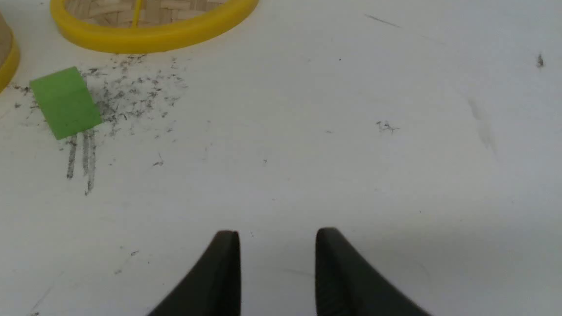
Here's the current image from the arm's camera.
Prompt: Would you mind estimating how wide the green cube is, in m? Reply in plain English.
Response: My estimate is 0.034 meters.

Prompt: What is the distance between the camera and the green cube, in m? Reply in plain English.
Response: It's roughly 0.319 meters from the lens.

